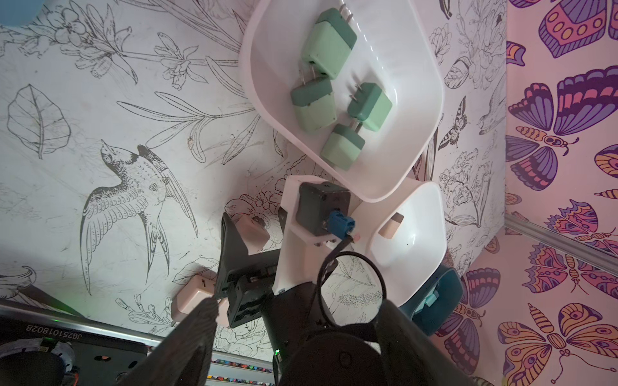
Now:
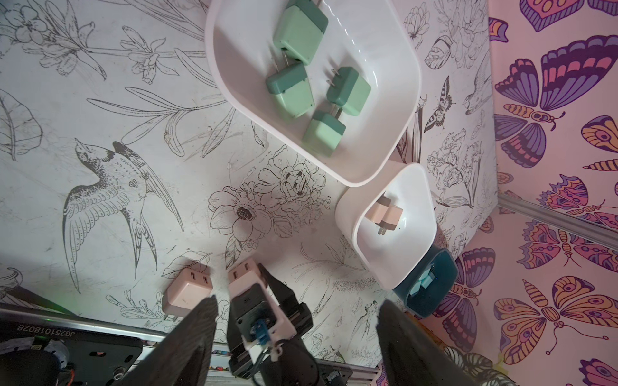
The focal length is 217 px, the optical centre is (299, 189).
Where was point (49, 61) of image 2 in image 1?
[84, 63]
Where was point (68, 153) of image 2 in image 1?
[93, 154]
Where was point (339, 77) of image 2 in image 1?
[362, 92]
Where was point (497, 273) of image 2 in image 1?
[502, 295]
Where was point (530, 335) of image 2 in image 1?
[535, 361]
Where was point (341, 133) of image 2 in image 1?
[360, 148]
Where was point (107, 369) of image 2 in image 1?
[110, 374]
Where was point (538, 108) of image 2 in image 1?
[551, 132]
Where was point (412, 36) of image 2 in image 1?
[435, 55]
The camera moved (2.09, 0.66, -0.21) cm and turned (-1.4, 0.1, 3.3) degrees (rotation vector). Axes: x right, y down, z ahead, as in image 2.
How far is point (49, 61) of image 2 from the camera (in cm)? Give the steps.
Match in image 1: (84, 63)
Lens distortion: small, but non-square pixels can throw off triangulation
Depth: about 16.3 cm
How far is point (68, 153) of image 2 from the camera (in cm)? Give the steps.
Match in image 1: (93, 154)
Lens distortion: small
Without the rotation = (93, 154) rotated by (1.4, -0.1, -3.3) degrees = (90, 160)
Parallax in x = 90 - 68 = 22 px
Pixels from centre = 90 - 299 = -209 px
Depth = (focal length * move right - pixels from centre * move ahead) / parallax = (217 * 2.09 - (-209) * (-0.21)) / 22 = (453.53 - 43.89) / 22 = 409.64 / 22 = 18.6 cm
